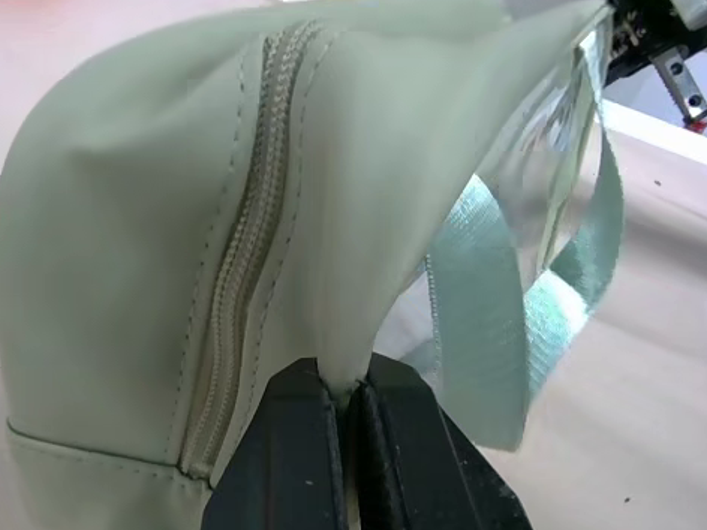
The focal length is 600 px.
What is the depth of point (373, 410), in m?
0.075
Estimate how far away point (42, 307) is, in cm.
11.2
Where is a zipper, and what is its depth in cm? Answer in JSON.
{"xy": [285, 50], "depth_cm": 9.2}
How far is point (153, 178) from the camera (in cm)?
9.7
